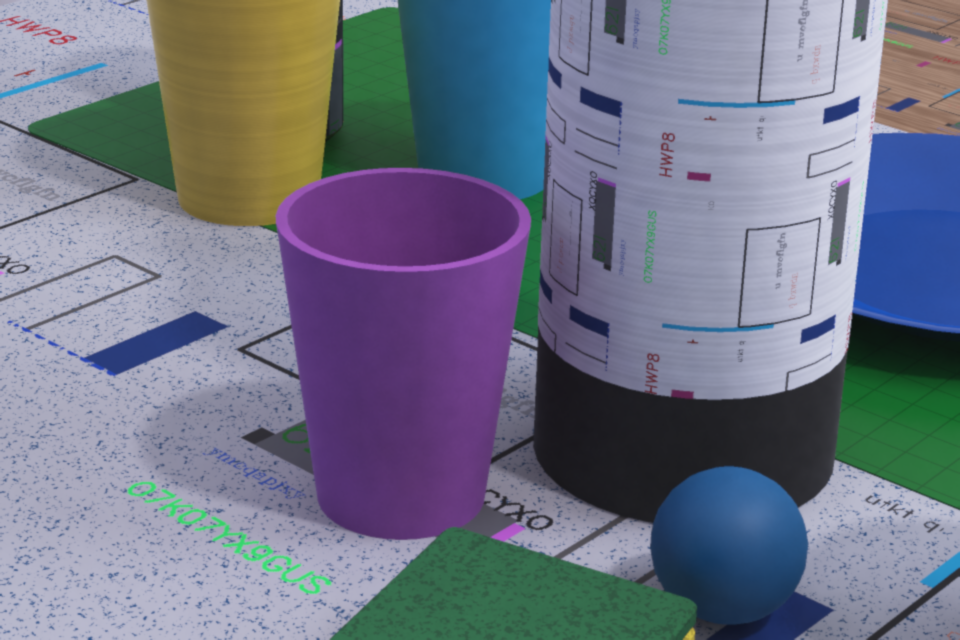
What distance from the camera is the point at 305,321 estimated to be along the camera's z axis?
555 millimetres

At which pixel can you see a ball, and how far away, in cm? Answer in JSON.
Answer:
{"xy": [729, 544], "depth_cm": 52.4}

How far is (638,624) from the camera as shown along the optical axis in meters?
0.503

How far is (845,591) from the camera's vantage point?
562mm

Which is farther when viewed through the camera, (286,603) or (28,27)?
(28,27)

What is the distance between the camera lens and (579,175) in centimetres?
56.0

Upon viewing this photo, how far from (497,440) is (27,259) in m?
0.198

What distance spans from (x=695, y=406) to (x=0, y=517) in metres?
0.191

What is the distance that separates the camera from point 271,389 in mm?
653

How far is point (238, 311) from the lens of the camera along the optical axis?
2.297 ft

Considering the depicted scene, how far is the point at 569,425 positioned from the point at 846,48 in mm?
131

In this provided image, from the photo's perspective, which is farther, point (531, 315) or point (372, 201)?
point (531, 315)

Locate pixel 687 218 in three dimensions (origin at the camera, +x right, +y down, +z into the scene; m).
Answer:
(0.053, -0.026, 0.547)

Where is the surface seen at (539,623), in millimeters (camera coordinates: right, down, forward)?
(14, 71, 503)

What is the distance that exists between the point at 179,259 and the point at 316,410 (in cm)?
18.2

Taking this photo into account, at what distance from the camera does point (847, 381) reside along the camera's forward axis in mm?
665

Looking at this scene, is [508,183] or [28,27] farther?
[28,27]

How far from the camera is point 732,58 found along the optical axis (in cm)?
52.6
